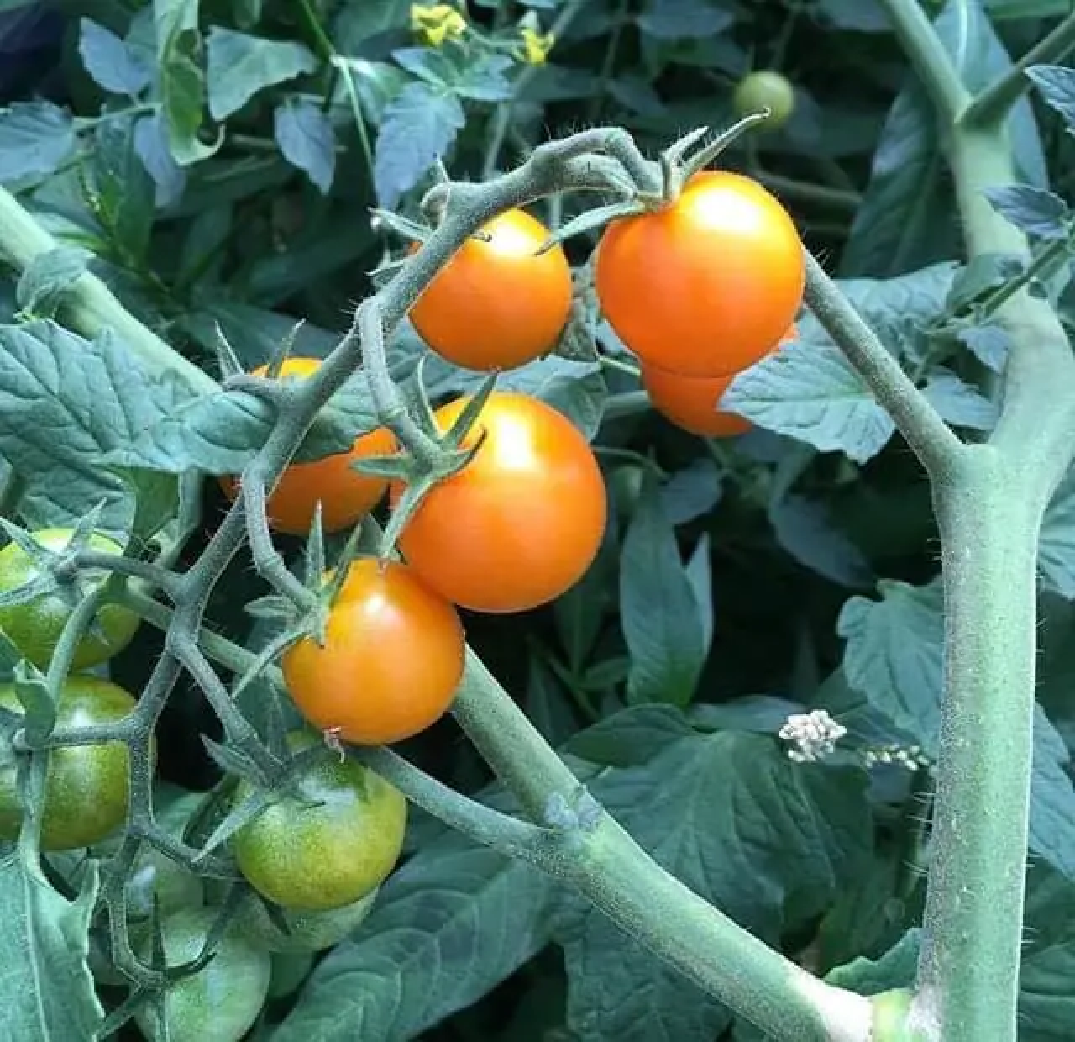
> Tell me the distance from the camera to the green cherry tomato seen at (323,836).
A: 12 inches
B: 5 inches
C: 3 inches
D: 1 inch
A: 12 inches
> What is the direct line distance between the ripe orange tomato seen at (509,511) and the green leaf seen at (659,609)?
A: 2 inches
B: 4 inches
B: 4 inches
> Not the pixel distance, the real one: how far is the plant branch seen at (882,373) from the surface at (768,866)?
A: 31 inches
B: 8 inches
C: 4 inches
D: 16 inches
C: 4 inches
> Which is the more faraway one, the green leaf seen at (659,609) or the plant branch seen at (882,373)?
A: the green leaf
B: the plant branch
A: the green leaf
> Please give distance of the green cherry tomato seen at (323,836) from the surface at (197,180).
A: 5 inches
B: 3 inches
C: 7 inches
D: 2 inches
C: 7 inches
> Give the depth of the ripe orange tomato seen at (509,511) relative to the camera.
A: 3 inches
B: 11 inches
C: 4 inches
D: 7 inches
B: 11 inches
